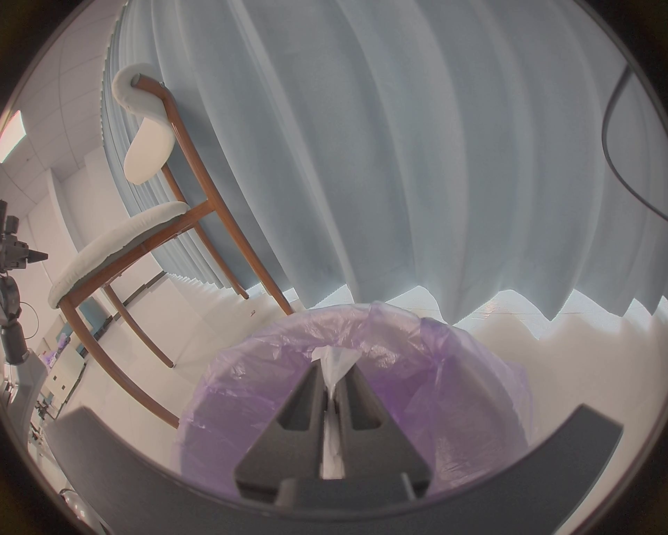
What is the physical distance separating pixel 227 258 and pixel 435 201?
703mm

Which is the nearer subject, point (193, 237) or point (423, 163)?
point (423, 163)

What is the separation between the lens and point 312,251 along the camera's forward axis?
456 millimetres

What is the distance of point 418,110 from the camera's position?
6.72 inches

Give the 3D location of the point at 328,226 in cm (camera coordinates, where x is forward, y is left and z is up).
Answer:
(33.7, 0.8, 7.8)

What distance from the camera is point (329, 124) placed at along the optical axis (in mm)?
238

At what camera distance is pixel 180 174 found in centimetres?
41.5

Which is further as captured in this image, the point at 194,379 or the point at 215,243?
the point at 215,243

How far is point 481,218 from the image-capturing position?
0.674 ft

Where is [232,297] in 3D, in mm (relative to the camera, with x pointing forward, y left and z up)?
(795, 484, -142)

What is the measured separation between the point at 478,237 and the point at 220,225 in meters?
0.699

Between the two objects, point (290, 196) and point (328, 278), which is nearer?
point (290, 196)

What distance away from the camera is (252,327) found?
1.901 feet

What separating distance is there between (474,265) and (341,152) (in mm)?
285

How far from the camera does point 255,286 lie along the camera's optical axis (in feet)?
2.467

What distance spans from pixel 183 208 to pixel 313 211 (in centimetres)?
30.3

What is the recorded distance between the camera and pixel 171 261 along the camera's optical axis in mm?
1162

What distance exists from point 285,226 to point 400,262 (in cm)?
27.6

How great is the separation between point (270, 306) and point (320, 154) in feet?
1.762

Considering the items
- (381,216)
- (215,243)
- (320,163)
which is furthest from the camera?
(215,243)

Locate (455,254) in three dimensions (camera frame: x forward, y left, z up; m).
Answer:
(0.236, -0.182, 0.020)

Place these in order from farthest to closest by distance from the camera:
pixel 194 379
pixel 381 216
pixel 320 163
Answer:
1. pixel 194 379
2. pixel 381 216
3. pixel 320 163

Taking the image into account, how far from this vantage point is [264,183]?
1.177 ft
